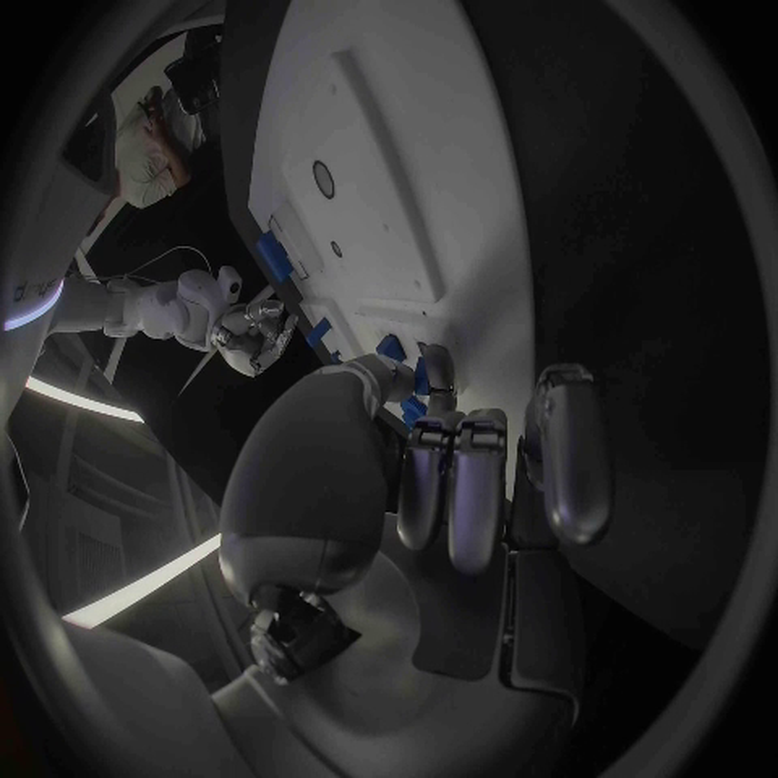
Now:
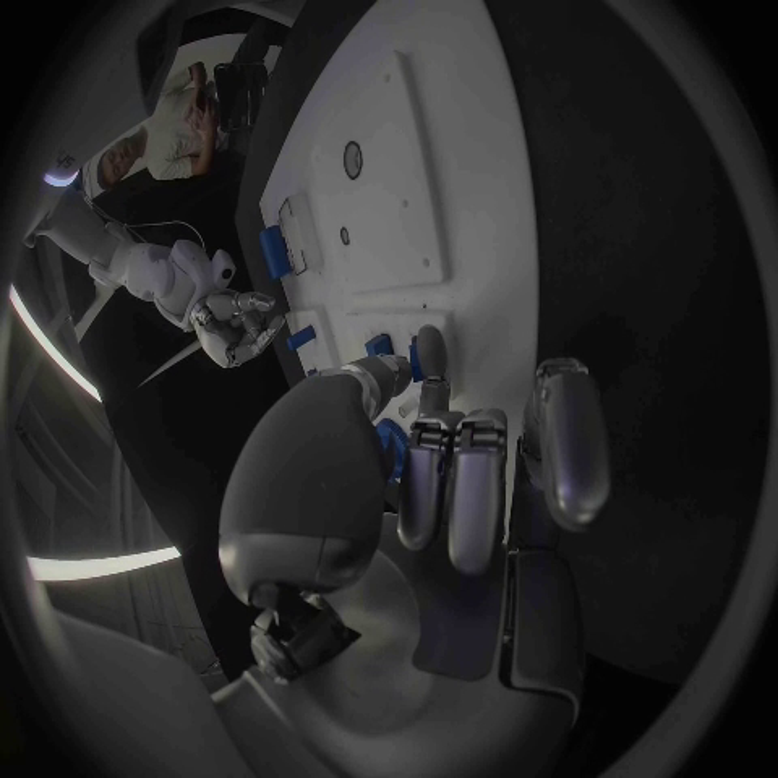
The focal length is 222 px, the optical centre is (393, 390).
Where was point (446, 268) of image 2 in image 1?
[438, 288]
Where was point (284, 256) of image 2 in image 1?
[285, 259]
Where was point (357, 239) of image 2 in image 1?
[348, 253]
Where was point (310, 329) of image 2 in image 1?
[325, 321]
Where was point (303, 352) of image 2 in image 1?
[326, 339]
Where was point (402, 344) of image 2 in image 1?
[410, 345]
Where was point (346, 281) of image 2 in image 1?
[347, 286]
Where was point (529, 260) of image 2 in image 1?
[520, 283]
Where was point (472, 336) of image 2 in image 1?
[472, 342]
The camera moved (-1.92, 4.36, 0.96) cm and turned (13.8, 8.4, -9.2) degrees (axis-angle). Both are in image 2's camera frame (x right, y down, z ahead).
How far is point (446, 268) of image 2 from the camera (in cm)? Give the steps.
In image 1: (438, 288)
Lens distortion: too large to triangulate
Depth ≈ 12.1 cm
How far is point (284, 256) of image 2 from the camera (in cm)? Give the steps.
In image 1: (285, 259)
Lens distortion: too large to triangulate
Depth ≈ 26.9 cm
